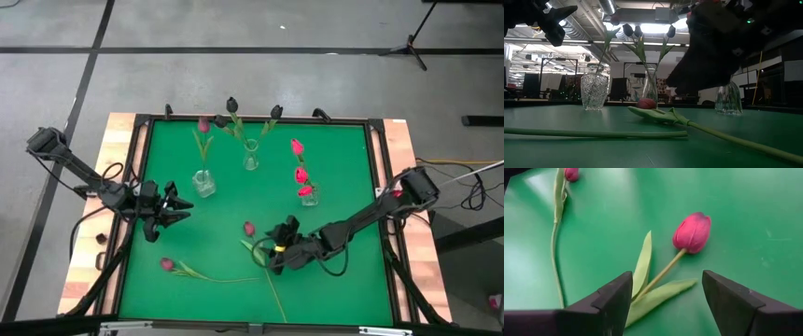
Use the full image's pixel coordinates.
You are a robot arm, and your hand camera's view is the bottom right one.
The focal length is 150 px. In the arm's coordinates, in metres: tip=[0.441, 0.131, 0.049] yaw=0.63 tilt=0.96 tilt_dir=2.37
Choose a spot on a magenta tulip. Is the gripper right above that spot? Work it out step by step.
Magenta tulip: pixel (692, 233)
Where the gripper would land: (673, 292)
Offset right in the picture ≈ 0.024 m
Offset up in the picture ≈ 0.046 m
Picture right, in the arm's axes = (cos(yaw), sin(yaw)) = (cos(0.63), sin(0.63)) = (0.808, 0.589)
Picture up, in the arm's axes = (-sin(yaw), cos(yaw)) = (-0.589, 0.808)
Move = offset right * picture right + offset up * picture up = 0.024 * (0.808, 0.589) + 0.046 * (-0.589, 0.808) = (-0.008, 0.051) m
Goal = tip + move = (0.441, 0.131) + (-0.008, 0.051) = (0.433, 0.182) m
Length of the move = sqrt((-0.008)^2 + 0.051^2) = 0.052 m
Lined up (within 0.02 m)? 0.052 >= 0.02, so no
